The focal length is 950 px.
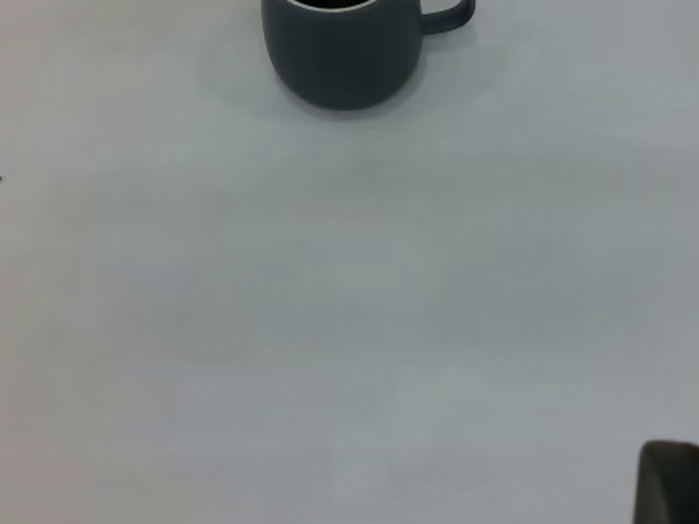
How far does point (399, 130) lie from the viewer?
0.574 metres

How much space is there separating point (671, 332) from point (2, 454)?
1.159ft

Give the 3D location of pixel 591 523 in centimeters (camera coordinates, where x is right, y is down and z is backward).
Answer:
(11.8, 12.8, -46.5)

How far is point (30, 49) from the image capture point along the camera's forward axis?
0.612m

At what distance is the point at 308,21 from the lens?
0.513 meters

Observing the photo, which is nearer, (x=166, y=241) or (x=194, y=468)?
(x=194, y=468)

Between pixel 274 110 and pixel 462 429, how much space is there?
0.228 meters

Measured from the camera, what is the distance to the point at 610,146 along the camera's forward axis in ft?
1.847

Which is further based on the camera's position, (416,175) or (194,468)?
(416,175)

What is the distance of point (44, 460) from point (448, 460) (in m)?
0.203

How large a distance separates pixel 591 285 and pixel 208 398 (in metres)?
0.216

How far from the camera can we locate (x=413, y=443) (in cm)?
48.6

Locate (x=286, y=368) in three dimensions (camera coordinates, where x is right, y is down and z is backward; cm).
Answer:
(-3.3, 5.7, -50.8)

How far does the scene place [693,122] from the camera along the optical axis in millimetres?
568

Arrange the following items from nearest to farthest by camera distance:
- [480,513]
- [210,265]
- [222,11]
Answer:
1. [480,513]
2. [210,265]
3. [222,11]

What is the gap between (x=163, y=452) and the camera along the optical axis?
0.491m

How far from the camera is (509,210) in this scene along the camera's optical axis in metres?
0.546

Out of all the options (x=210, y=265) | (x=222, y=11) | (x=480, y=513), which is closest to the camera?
(x=480, y=513)

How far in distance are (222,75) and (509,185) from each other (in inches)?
7.56

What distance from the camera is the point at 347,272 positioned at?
20.94 inches

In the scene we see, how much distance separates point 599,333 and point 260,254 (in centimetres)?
19.3

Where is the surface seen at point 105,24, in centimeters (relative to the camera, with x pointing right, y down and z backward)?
(-15.6, -15.3, -62.0)

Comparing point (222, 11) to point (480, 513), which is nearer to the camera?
point (480, 513)
